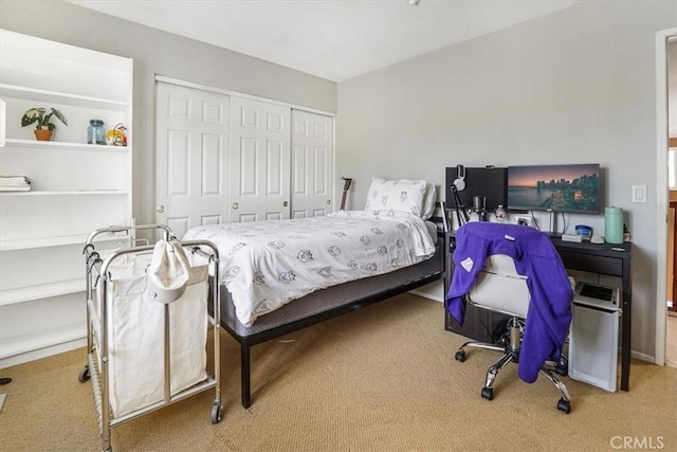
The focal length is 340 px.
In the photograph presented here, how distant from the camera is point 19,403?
1.88m

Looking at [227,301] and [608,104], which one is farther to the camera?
[608,104]

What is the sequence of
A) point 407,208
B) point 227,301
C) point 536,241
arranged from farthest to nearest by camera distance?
point 407,208, point 227,301, point 536,241

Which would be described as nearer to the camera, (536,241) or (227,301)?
(536,241)

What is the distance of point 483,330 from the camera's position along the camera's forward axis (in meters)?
2.68

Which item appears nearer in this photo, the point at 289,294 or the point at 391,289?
the point at 289,294

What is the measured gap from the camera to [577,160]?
263cm

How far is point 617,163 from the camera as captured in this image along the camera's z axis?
2453mm

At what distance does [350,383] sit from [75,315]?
224cm

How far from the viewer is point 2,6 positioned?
2.31 meters

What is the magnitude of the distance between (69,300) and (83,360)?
55 cm

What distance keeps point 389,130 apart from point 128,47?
8.60 ft

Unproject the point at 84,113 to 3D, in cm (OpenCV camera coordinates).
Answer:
(-197, -87, 265)

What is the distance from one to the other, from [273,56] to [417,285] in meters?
2.79

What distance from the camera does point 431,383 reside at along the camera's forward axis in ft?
6.80

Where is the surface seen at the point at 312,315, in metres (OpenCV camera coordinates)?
(-0.17, 0.59, 2.26)

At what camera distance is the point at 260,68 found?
3.73m

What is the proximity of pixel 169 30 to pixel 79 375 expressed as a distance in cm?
281

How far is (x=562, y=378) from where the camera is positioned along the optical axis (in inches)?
83.7

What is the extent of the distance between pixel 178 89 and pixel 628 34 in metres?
3.59

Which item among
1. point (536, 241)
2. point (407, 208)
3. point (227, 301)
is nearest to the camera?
point (536, 241)

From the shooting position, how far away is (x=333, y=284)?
2318 mm

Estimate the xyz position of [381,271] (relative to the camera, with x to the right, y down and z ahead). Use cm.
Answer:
(33, 35, 267)
